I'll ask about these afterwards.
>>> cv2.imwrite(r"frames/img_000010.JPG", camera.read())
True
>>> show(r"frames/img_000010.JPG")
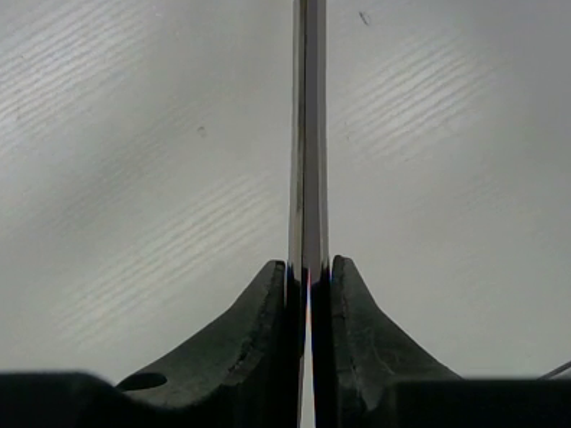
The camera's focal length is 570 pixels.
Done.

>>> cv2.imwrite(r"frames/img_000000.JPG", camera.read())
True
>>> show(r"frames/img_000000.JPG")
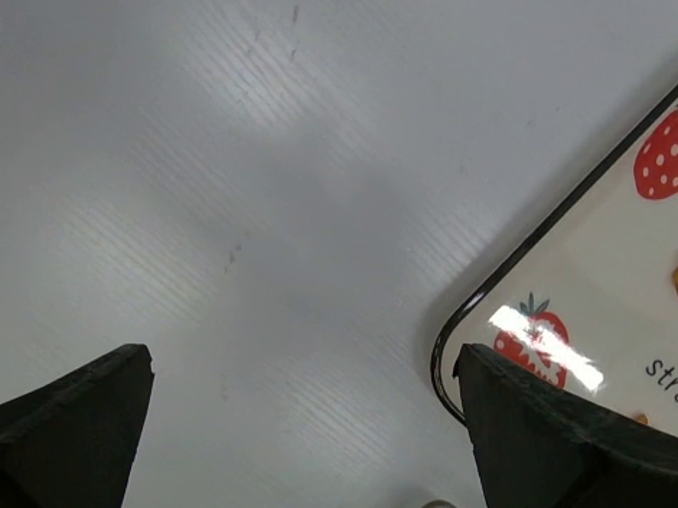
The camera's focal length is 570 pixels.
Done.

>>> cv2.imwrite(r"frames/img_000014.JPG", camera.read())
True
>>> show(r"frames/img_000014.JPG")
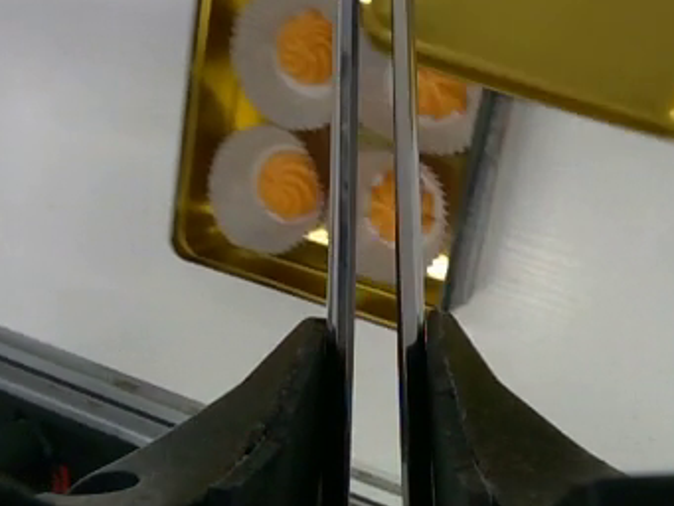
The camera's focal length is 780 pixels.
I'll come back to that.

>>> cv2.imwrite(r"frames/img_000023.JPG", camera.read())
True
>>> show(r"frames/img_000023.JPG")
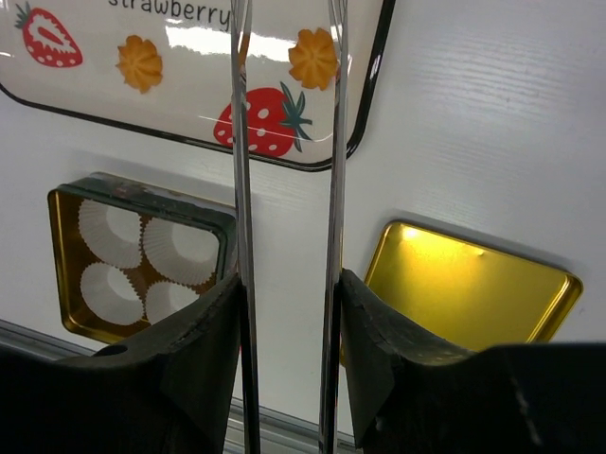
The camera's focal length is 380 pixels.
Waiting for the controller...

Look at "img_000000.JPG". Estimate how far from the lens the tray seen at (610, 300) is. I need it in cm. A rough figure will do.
34 cm.
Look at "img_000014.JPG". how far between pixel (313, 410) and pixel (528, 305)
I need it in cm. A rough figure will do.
33 cm.
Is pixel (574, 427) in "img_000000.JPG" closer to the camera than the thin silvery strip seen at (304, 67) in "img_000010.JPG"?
Yep.
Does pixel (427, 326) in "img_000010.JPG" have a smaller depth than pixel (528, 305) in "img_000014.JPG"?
Yep.
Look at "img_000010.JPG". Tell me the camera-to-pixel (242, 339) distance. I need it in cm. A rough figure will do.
9 cm.
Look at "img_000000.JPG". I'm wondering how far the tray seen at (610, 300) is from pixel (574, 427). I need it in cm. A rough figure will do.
28 cm.
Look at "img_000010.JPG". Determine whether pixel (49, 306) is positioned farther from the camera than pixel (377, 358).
Yep.
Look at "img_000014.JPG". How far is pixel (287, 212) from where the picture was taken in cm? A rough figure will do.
46 cm.
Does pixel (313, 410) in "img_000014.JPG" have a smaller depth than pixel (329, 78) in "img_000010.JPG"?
Yep.
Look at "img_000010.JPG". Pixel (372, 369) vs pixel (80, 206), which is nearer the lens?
Pixel (372, 369).
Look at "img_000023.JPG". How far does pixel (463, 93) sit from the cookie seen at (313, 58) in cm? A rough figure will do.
12 cm.
